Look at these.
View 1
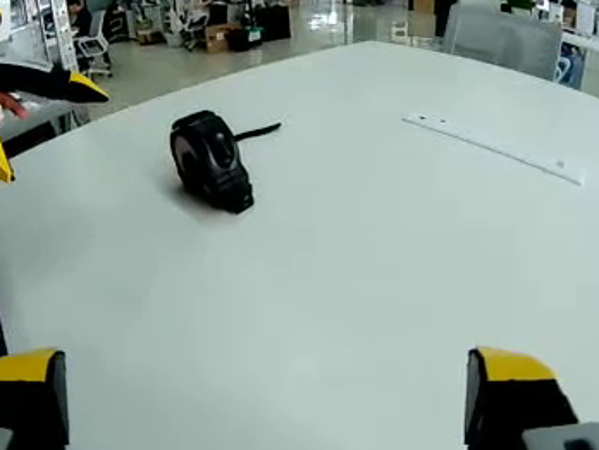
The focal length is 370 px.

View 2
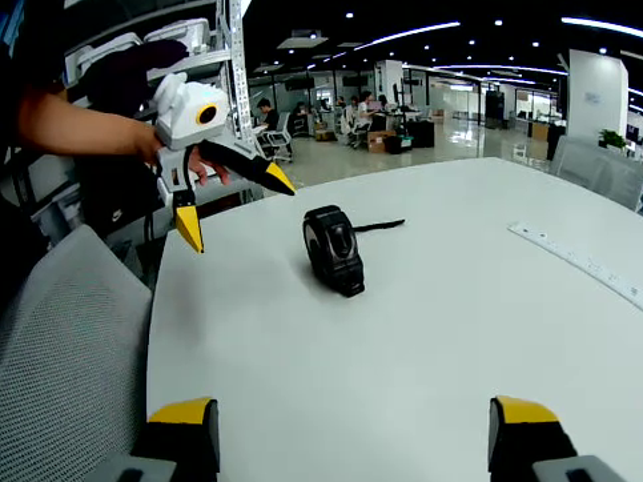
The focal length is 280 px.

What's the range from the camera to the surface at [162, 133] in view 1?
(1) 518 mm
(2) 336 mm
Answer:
(1)
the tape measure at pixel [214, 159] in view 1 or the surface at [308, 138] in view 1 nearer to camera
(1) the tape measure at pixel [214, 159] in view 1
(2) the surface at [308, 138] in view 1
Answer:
(1)
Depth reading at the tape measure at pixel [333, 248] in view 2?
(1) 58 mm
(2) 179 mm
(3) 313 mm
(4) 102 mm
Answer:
(3)
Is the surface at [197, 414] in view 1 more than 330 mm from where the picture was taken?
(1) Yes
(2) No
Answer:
(2)
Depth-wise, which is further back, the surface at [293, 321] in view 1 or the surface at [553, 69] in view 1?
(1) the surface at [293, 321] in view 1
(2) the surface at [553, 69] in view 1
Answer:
(2)
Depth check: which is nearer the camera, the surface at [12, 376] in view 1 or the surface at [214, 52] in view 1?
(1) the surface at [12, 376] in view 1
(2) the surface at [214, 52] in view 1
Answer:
(1)
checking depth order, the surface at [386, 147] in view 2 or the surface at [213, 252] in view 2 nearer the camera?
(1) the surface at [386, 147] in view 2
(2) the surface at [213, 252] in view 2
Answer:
(2)
